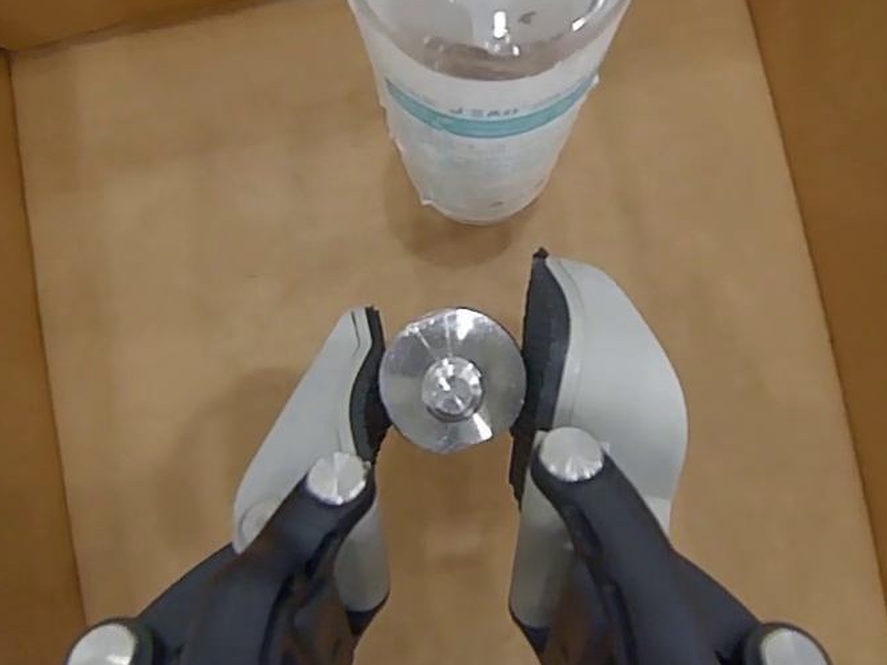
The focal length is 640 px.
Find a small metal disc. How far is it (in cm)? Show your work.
Position in the image: (454, 379)
Edge pixels: (431, 314), (473, 445)
Size in the image = sqrt((473 - 431)^2 + (445 - 314)^2) = 138 px
Real size: about 2.3 cm
Depth = focal length * real size / size in the image = 640 * 2.3 / 138 = 10.7 cm
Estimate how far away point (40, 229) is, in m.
0.168
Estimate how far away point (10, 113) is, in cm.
17.0
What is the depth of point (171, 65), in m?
0.172
